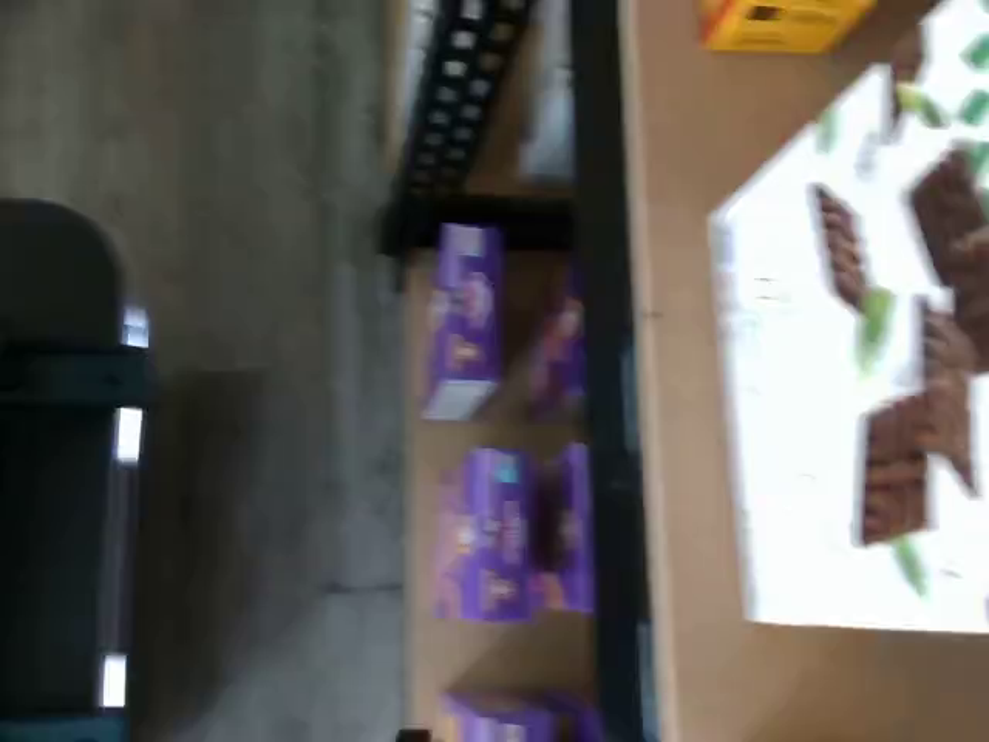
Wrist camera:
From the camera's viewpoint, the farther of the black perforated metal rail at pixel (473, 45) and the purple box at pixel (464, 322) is the purple box.
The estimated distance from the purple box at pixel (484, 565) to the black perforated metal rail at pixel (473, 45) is 0.391 m.
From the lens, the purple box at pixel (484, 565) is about 0.741 m away.
